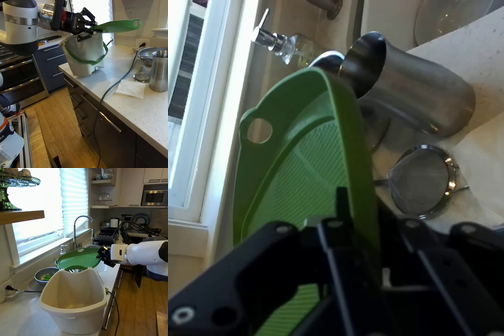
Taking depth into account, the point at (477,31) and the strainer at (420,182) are 8.0 inches apart.
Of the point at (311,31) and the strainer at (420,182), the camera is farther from the point at (311,31).
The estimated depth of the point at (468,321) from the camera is 3.1 inches.
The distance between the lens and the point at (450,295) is 3.5 inches.
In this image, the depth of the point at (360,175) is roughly 5.9 inches.
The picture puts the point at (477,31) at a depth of 18.0 inches.
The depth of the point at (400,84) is 14.6 inches.
